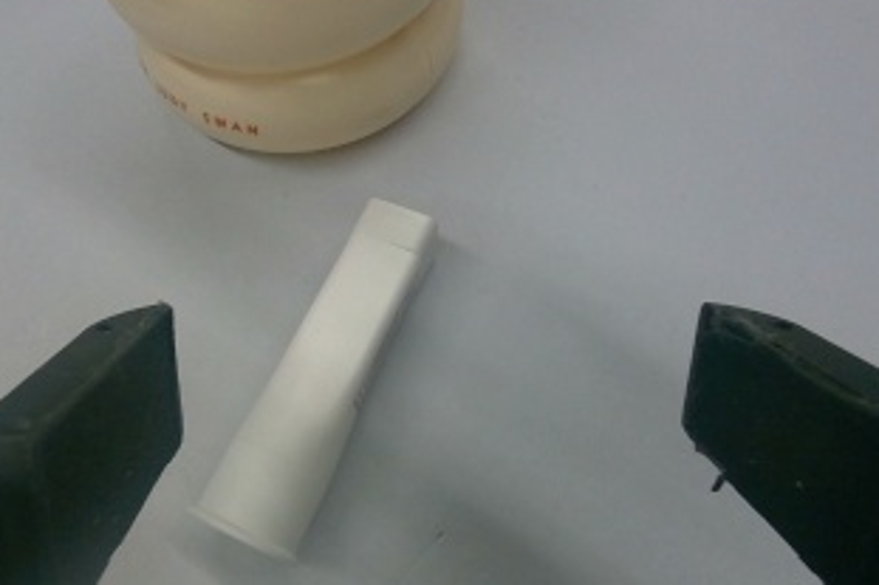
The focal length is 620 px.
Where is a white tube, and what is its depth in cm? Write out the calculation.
Pixel: (326, 394)
Endpoints: (238, 542), (425, 215)
Apparent size = √((425 − 238)² + (542 − 215)²) = 377 px
True size ≈ 8.6 cm
Depth = focal length × true size ÷ apparent size = 620 × 8.6 ÷ 377 = 14.1 cm
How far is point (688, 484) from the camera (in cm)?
14.1
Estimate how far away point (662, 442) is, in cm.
14.6
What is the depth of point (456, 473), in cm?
14.6
